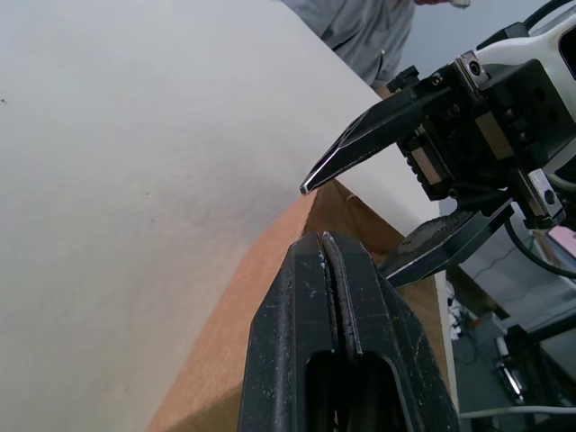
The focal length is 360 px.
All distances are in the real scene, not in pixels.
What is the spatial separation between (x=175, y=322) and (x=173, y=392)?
29 mm

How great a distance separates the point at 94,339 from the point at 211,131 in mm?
153

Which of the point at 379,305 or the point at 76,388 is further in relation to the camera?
the point at 76,388

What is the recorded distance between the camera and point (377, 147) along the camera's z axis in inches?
5.31

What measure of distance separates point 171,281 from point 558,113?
0.171 m

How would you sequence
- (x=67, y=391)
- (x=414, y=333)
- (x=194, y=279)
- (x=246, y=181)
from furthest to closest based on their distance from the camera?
1. (x=246, y=181)
2. (x=194, y=279)
3. (x=67, y=391)
4. (x=414, y=333)

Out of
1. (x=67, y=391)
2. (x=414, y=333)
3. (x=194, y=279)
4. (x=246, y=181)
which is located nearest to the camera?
(x=414, y=333)

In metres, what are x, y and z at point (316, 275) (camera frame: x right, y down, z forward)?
(0.006, 0.012, 0.069)

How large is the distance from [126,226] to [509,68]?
0.567 feet

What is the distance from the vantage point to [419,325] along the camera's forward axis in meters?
0.064

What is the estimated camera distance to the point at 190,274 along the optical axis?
160 mm

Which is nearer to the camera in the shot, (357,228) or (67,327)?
(67,327)

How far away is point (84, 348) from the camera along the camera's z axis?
0.116 m

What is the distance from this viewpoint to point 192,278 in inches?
6.26

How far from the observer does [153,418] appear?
0.368 ft

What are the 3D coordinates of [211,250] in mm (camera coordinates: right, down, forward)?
(-37, 18, 176)

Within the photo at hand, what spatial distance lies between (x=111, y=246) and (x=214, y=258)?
0.048 meters

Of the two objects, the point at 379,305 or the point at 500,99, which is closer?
the point at 379,305

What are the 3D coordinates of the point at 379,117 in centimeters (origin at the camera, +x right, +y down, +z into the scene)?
(3.6, -3.7, 13.5)

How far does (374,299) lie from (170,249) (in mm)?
119

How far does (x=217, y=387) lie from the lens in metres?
0.099

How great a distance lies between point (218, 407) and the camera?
95 millimetres

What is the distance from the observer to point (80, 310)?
0.401ft
